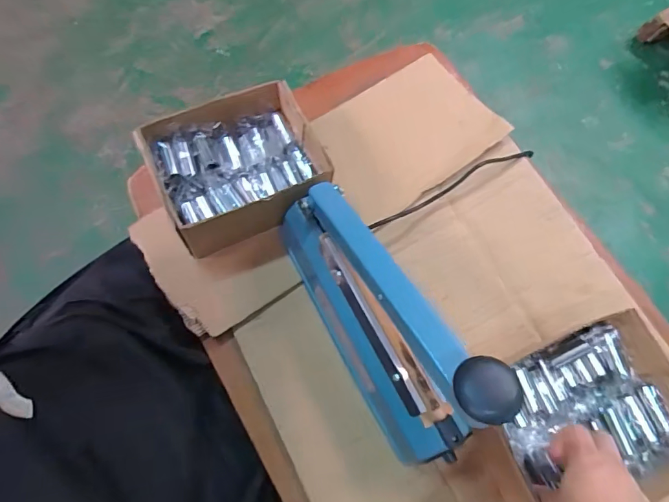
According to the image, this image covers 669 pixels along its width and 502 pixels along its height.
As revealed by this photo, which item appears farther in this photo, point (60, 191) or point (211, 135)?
point (60, 191)

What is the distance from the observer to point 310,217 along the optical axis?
466mm

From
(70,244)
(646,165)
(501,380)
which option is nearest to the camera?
(501,380)

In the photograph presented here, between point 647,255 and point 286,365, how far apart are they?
3.944 feet

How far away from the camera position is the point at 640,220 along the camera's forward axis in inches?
49.64

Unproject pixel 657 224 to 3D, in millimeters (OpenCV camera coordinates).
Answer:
(948, -77, 1262)

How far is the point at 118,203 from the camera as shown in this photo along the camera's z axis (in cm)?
118.0

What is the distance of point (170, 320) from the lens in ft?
1.66

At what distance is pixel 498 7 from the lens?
1.45m

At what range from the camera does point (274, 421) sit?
488 mm

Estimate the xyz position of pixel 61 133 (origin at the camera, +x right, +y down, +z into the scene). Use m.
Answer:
(-0.801, -0.344, 1.257)

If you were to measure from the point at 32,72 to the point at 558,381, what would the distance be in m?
1.59

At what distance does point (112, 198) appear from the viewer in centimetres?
117.7

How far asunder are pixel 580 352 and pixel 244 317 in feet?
1.24

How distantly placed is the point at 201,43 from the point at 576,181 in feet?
4.05

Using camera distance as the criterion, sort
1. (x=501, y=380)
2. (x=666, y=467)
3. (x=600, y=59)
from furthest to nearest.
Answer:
(x=600, y=59)
(x=666, y=467)
(x=501, y=380)

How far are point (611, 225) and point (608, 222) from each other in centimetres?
1.2

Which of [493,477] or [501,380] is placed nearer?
[501,380]

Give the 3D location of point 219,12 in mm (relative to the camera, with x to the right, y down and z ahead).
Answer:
(-374, -776, 1396)

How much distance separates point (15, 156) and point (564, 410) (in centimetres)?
143.7

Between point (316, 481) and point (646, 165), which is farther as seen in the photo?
point (646, 165)

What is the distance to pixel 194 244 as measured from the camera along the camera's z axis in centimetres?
49.4

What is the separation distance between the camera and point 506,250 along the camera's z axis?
1.884 ft
